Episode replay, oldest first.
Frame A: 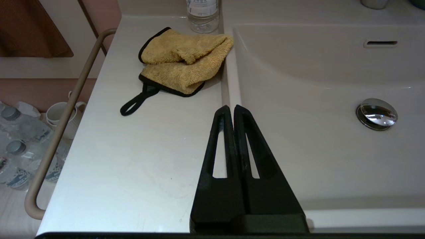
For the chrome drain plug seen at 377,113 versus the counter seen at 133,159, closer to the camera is the counter.
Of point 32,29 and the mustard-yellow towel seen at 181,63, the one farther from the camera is point 32,29.
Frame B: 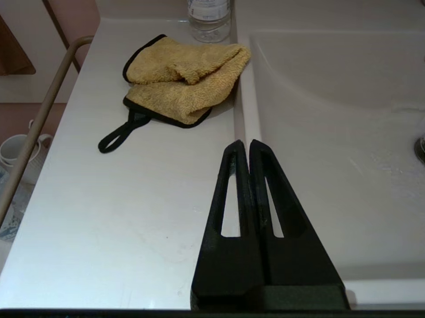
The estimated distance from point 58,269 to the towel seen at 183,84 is 227mm.
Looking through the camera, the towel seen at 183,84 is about 334mm away.
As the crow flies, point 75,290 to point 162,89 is 226mm.
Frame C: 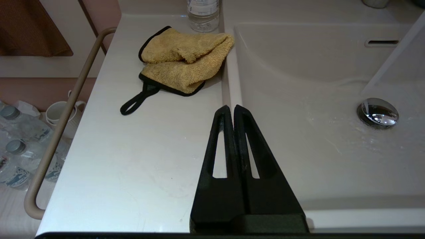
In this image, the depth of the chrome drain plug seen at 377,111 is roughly 397mm.
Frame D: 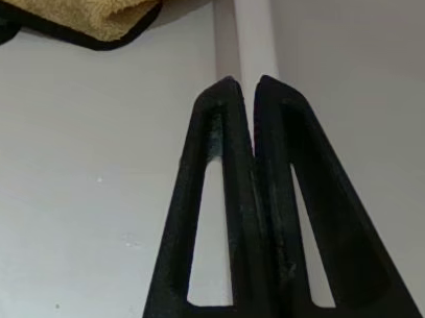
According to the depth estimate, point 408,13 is 447mm from the camera.
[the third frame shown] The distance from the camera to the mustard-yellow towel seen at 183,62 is 335mm.
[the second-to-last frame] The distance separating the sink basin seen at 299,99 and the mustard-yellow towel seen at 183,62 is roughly 243mm.
